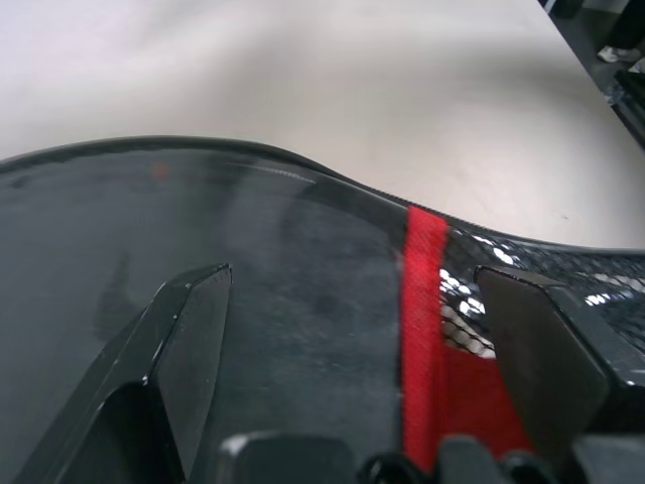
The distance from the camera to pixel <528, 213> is 0.166 m.
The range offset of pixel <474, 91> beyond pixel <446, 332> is 0.119 m.
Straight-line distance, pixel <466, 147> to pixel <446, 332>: 0.116 m.
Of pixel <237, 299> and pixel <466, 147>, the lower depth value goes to pixel <237, 299>.
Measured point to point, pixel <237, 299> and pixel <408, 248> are 0.055 m apart.
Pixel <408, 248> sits 0.127 m from the camera.
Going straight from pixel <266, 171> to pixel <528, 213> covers 0.109 m.
